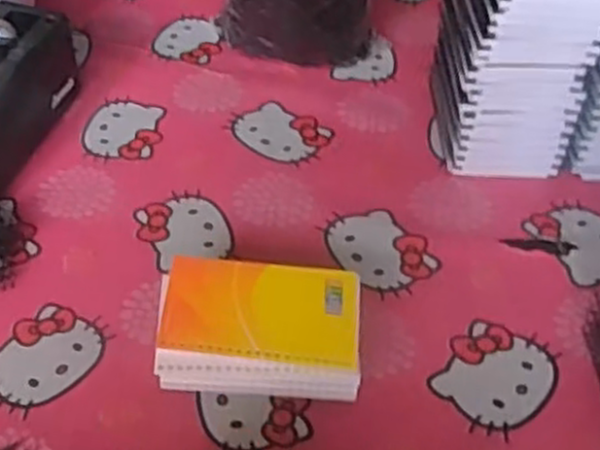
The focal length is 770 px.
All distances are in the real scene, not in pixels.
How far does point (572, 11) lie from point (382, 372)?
0.296 meters

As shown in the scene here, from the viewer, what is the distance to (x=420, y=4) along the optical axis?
886 millimetres

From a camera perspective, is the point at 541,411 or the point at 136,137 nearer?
the point at 541,411

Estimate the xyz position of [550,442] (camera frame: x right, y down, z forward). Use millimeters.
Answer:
(163, 143, 538)

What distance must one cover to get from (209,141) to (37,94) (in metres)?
0.162

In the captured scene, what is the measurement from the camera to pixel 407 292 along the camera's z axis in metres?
0.612

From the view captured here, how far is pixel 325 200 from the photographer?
0.672m

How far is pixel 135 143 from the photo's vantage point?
70.9cm

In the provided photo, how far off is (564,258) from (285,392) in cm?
26.7

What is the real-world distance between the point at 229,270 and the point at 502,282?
21.8 centimetres

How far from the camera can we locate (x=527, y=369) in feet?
1.878

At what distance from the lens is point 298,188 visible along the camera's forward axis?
0.682 meters

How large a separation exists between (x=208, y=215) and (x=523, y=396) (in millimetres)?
278

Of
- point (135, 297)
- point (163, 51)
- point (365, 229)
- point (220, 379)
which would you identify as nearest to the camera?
point (220, 379)

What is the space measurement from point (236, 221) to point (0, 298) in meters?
0.201

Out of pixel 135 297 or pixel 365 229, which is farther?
pixel 365 229

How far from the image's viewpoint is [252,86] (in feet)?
2.539

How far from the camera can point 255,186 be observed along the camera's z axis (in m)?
0.682

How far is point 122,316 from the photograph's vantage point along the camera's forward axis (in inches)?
22.72

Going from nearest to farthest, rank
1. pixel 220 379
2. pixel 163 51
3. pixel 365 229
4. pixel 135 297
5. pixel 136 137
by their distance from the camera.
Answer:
pixel 220 379
pixel 135 297
pixel 365 229
pixel 136 137
pixel 163 51

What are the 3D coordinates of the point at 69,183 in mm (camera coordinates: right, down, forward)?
(-205, -37, 668)

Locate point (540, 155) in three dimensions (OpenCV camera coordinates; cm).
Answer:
(20.4, -6.1, 69.2)

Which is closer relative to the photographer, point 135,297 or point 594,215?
point 135,297
